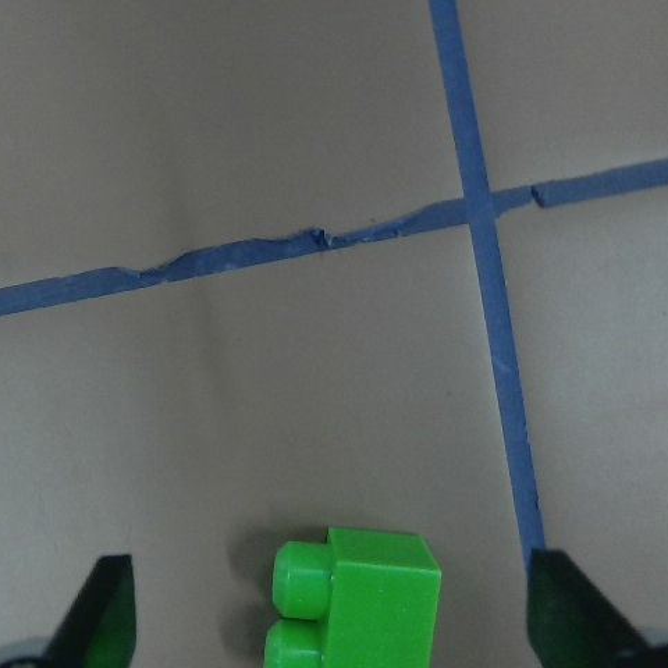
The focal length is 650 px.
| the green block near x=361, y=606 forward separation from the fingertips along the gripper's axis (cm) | 6 |
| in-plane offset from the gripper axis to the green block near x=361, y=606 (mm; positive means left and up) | [-17, -45] |
